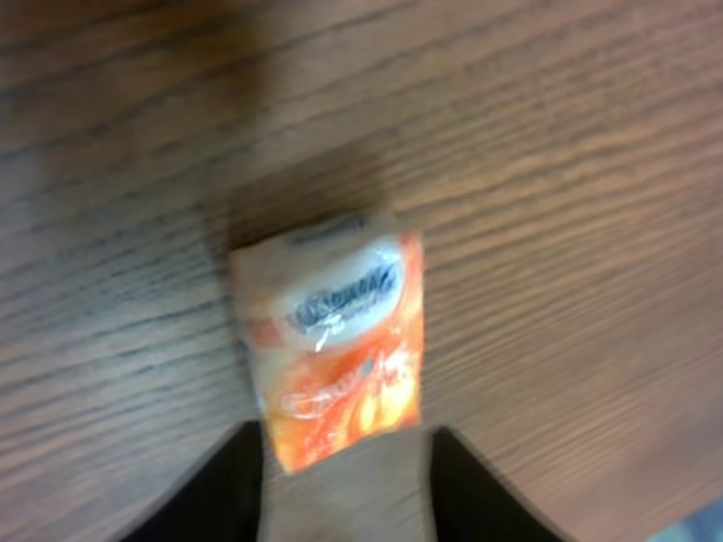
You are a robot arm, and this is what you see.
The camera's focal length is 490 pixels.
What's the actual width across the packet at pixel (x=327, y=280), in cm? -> The packet at pixel (x=327, y=280): about 5.1 centimeters.
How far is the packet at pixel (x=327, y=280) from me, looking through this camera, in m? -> 0.124 meters from the camera.
